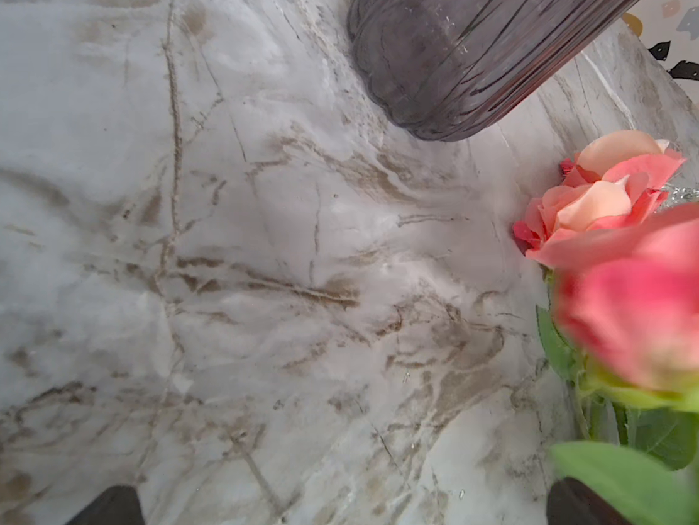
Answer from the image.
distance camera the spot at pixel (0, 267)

12.5 centimeters

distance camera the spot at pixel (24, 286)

12.7 centimeters

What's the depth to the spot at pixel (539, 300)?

26.4 centimeters

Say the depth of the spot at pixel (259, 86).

18.6 centimeters

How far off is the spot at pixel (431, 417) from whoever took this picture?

20.1 centimeters

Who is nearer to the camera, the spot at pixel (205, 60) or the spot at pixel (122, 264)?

the spot at pixel (122, 264)

